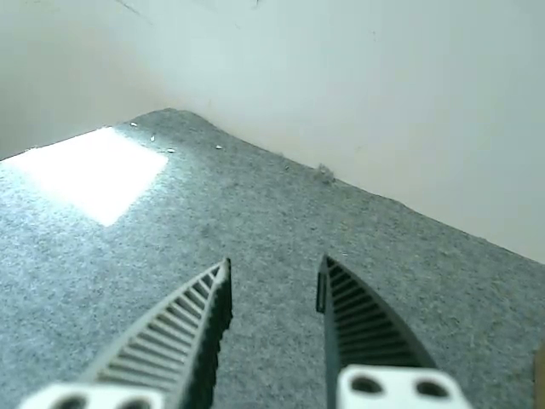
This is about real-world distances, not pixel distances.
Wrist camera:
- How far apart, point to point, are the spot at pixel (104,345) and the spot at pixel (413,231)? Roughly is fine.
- 0.34 m
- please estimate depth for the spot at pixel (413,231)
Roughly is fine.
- 0.45 m
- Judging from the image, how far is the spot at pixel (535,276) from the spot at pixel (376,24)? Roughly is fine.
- 0.33 m
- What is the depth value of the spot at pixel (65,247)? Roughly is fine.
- 0.34 m
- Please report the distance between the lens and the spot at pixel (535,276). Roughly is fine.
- 0.42 m
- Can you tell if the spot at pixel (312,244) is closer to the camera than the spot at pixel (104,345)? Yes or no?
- No
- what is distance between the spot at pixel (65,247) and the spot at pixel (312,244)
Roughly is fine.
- 0.23 m
